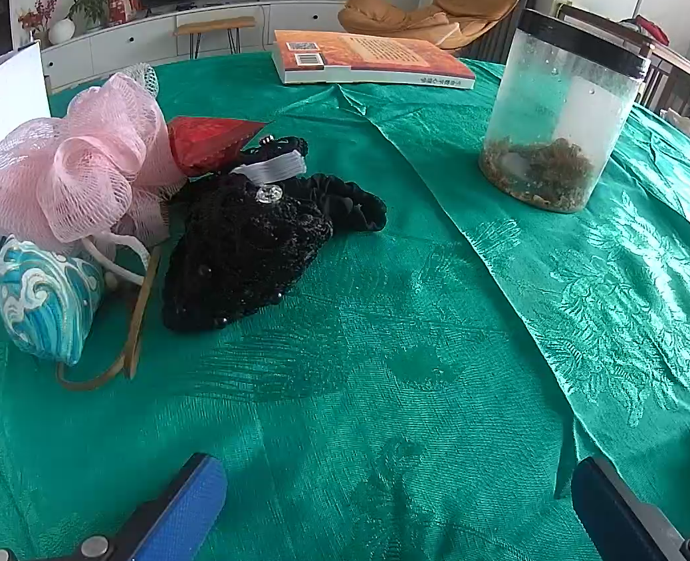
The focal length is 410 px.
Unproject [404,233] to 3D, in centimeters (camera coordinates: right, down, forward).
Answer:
(2.9, -2.3, 19.8)

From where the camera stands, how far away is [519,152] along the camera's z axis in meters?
0.221

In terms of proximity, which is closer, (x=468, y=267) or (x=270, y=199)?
(x=270, y=199)

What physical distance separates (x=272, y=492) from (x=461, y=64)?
0.464 meters

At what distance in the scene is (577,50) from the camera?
0.164 meters

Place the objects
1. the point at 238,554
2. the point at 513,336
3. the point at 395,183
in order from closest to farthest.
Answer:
the point at 238,554, the point at 513,336, the point at 395,183

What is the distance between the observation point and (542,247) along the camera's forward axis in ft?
0.655

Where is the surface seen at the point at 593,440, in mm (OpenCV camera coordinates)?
(89, 56, 119)

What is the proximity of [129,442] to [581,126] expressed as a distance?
25.8 cm

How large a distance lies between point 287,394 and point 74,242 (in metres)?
0.105

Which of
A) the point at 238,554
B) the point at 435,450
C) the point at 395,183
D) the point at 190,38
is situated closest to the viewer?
the point at 238,554

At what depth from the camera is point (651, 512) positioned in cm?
5.8

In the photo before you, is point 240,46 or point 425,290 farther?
point 240,46

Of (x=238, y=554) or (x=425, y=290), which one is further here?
(x=425, y=290)

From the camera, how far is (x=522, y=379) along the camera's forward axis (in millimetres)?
138

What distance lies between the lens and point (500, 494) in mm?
106

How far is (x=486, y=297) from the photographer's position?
0.553ft

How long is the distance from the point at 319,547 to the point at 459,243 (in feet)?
0.493

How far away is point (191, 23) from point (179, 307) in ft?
8.766

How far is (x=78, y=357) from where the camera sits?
0.119 meters

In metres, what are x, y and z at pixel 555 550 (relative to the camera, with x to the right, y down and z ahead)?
(0.062, 0.080, 0.091)

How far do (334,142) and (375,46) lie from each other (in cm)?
24.2

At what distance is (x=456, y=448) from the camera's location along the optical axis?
4.64 inches
